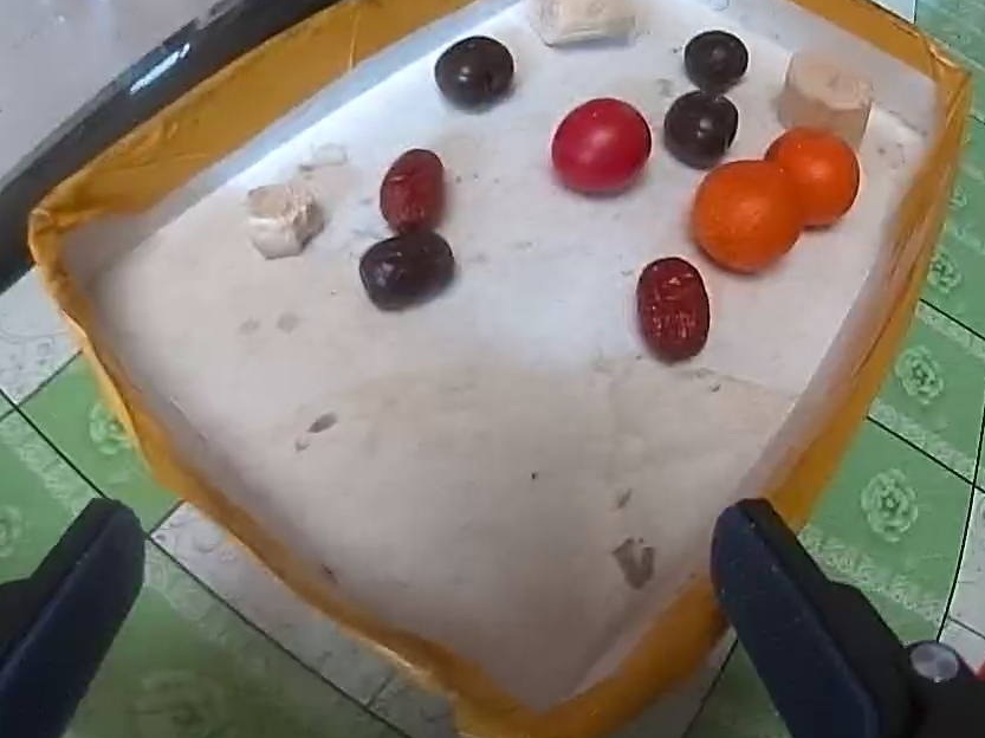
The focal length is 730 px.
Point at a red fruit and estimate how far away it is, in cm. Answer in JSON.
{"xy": [602, 138], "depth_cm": 21.6}
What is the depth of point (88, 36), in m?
1.54
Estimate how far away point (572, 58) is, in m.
0.27
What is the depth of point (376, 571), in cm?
16.0
